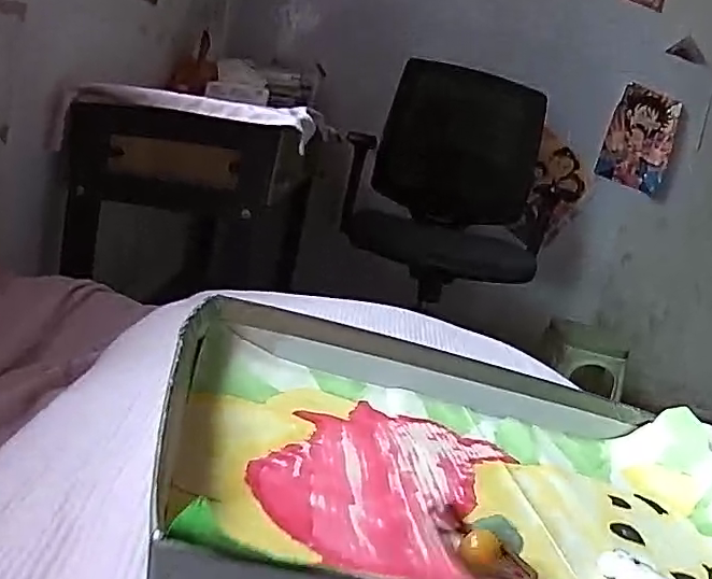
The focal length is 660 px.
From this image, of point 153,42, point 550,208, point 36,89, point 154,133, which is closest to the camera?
point 36,89

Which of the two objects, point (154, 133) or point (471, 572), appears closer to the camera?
point (471, 572)

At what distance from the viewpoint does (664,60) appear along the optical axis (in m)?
2.077

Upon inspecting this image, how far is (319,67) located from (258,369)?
187.6 cm

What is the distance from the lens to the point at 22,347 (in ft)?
2.162

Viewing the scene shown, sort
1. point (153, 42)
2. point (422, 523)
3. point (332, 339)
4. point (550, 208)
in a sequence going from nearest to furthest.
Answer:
point (422, 523), point (332, 339), point (153, 42), point (550, 208)

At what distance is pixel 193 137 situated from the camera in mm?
1049

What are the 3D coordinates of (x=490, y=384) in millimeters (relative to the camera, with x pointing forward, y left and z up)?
(446, -93, -65)

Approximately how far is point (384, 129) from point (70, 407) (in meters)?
1.696

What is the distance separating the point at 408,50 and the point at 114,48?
1.149m

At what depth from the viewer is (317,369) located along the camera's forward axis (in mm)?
417

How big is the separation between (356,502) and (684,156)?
227.7 cm

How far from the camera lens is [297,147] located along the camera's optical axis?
3.403 feet

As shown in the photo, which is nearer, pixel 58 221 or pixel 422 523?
pixel 422 523

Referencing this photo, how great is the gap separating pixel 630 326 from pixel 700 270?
351 millimetres

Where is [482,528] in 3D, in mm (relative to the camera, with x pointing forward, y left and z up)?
(283, -57, -108)

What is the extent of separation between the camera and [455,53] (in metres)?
2.108

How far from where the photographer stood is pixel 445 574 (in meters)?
0.247

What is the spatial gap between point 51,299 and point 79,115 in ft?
1.359

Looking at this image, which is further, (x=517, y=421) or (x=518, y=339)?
(x=518, y=339)

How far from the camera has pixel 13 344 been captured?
65.4cm

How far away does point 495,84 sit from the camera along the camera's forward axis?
6.337ft

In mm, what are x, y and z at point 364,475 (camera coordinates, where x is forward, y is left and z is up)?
(310, -3, -89)
